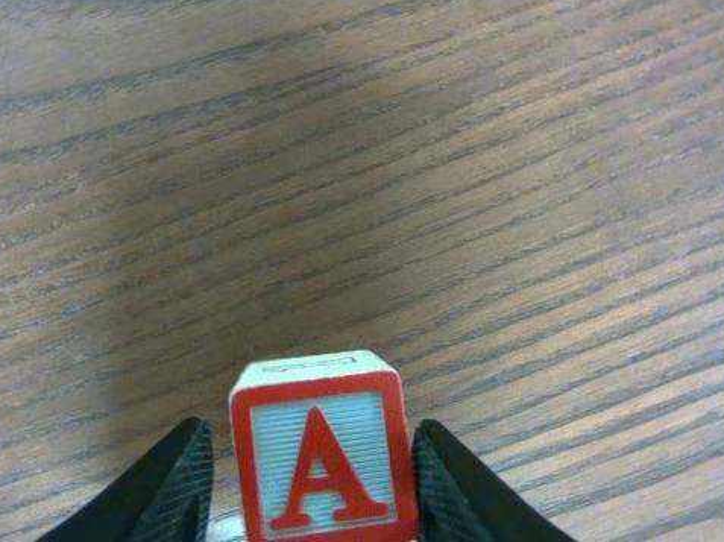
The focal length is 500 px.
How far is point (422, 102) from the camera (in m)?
0.12
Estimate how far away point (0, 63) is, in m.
0.12
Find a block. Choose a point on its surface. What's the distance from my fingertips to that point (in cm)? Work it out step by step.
Where the fingertips would meet: at (302, 443), depth ≈ 9.5 cm
Block: at (314, 404), depth ≈ 8.4 cm
Forward = object depth − fingertip depth = 8.4 − 9.5 = -1.1 cm
Right of the fingertips ≈ 0.2 cm
Down from the fingertips ≈ -1.1 cm
Straight-line distance = √(forward² + right² + down²) = √((-1.1)² + 0.2² + (-1.1)²) = 1.6 cm
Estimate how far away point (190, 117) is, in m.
0.12
